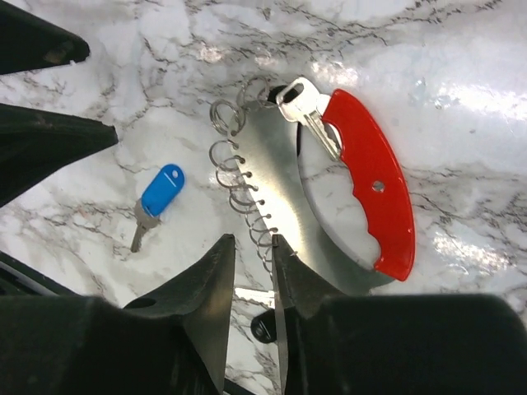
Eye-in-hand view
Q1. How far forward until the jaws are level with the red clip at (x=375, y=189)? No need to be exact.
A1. 4 cm.

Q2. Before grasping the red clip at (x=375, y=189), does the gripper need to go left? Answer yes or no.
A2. No.

